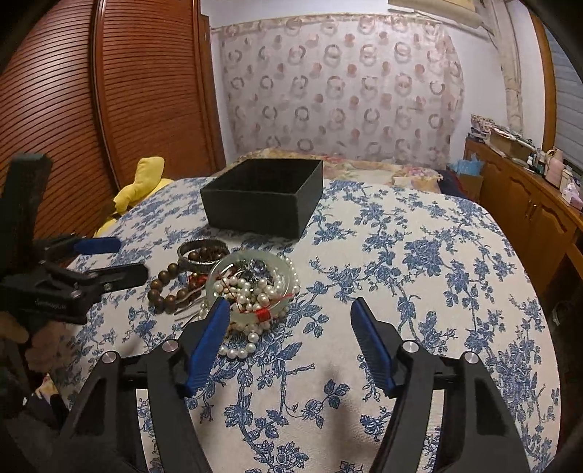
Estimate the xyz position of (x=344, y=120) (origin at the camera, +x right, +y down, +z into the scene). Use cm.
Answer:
(49.8, -114.3, 178.8)

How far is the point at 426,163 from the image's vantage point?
174.1cm

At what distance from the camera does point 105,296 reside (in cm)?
19.8

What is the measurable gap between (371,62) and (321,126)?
810mm

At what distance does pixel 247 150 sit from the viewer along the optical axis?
2229 millimetres

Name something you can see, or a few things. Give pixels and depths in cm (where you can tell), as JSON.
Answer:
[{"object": "slatted wooden door", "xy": [109, 109]}, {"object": "pale green jade bangle", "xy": [255, 280]}, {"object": "yellow plush toy", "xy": [142, 182], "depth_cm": 59.1}, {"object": "silver bangle", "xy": [202, 251]}, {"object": "brown wooden bead bracelet", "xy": [164, 287]}]

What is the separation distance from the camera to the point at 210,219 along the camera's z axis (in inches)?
11.51

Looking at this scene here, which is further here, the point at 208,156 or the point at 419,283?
the point at 208,156

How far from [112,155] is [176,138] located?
0.427 meters

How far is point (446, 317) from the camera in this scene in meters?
0.153

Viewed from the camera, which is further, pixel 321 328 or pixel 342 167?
pixel 342 167

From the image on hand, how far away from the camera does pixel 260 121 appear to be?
1.997 meters

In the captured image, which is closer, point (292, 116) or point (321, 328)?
point (321, 328)

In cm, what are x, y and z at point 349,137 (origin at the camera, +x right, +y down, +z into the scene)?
(54.8, -100.9, 187.5)

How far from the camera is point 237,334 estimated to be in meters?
0.165

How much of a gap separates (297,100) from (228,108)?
29.29 inches

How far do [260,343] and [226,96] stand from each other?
8.057 feet

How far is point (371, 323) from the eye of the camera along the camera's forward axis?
90mm
